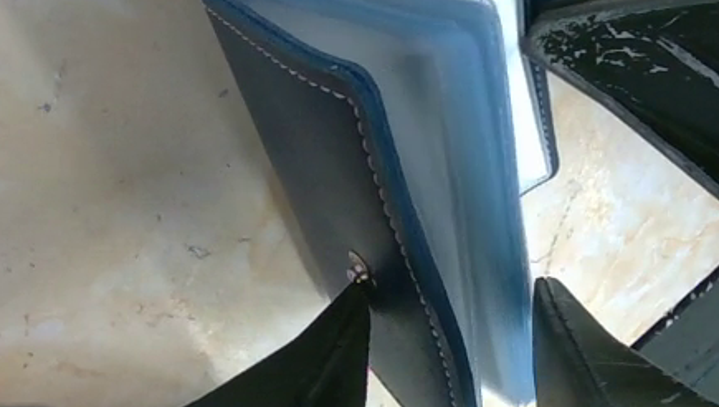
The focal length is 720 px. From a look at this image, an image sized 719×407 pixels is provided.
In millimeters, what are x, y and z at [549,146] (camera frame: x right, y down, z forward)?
(62, -19, 229)

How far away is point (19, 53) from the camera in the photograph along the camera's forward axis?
14.4 cm

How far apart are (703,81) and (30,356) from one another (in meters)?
0.171

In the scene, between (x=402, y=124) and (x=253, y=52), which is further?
(x=253, y=52)

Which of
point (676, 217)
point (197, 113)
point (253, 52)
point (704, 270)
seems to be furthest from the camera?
point (704, 270)

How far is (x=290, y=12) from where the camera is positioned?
14.0cm

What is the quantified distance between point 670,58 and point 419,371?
9.9 centimetres

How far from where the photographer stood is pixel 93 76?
0.152 metres

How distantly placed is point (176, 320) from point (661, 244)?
0.679 feet

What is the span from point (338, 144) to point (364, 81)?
0.017m

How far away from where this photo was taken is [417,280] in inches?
4.68

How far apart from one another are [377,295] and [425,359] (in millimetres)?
17

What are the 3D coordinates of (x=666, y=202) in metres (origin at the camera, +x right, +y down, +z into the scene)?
(0.128, 0.000, 0.283)

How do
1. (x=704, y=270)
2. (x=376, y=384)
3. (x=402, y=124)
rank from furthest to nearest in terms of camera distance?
(x=704, y=270) > (x=376, y=384) > (x=402, y=124)

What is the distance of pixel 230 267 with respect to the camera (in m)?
0.189

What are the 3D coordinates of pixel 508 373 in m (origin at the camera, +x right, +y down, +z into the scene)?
(0.030, 0.034, 0.141)

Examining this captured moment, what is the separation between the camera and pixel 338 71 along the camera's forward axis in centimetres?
10.6

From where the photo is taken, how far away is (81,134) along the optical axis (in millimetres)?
156

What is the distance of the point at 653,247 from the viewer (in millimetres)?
293

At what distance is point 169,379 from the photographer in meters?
0.194

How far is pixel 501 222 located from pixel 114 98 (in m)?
0.085

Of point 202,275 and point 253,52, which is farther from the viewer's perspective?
point 202,275
